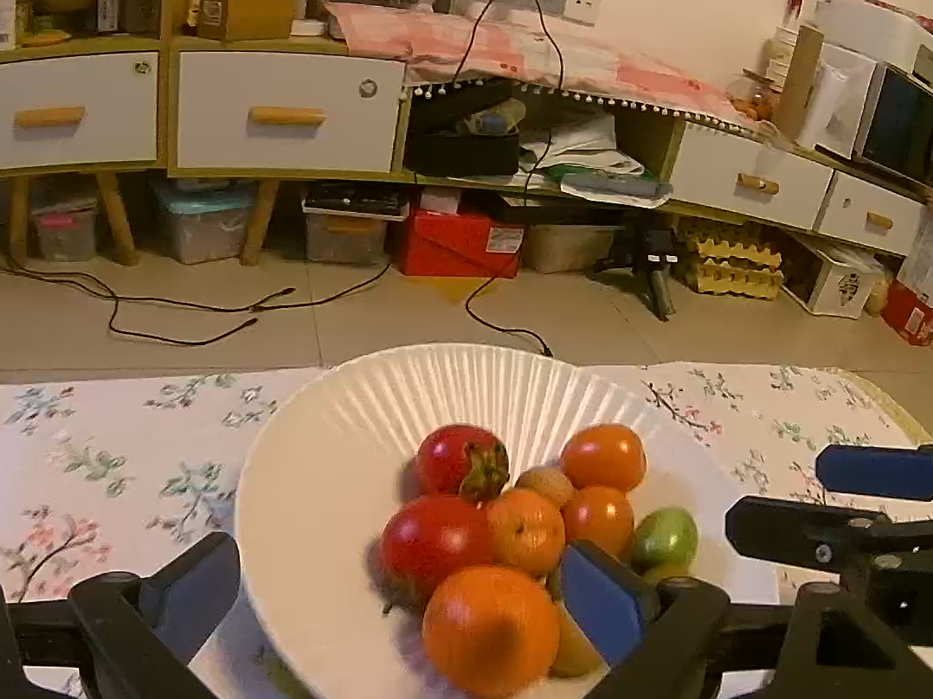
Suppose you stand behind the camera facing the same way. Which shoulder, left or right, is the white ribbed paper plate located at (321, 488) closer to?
Left.

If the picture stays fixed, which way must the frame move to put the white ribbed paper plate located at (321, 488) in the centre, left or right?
Left.

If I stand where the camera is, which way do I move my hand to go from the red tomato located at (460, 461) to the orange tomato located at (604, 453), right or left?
Right.

